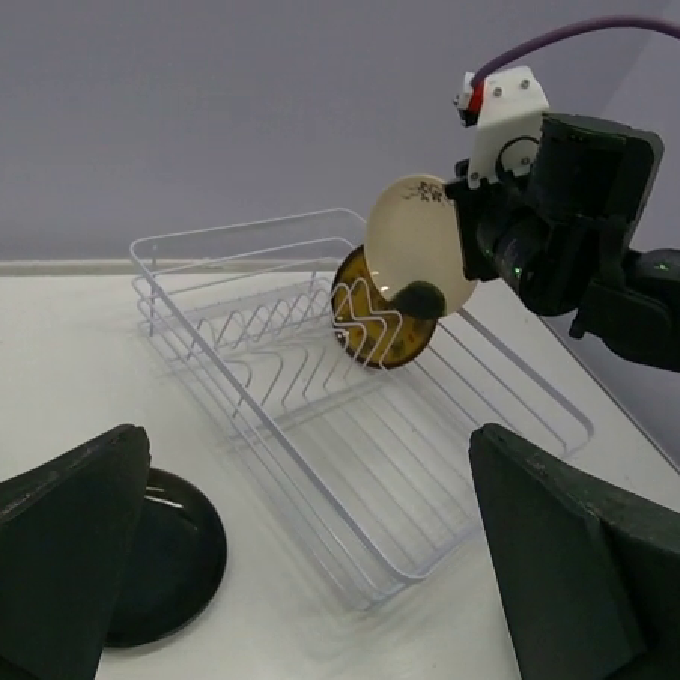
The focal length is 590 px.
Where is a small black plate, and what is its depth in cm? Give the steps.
Pixel: (179, 552)
Endpoints: (155, 640), (196, 487)
Apparent size = √((196 - 155)² + (640 - 487)²) = 158 px
Real size ≈ 12.6 cm
Distance from the camera = focal length · real size / apparent size = 590 · 12.6 / 158 = 47.1 cm
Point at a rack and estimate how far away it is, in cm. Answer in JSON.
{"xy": [352, 447], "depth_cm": 61.6}
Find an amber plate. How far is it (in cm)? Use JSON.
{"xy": [379, 337], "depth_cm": 68.7}
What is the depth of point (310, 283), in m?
0.796
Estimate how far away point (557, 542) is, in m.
0.095
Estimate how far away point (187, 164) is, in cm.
66.3
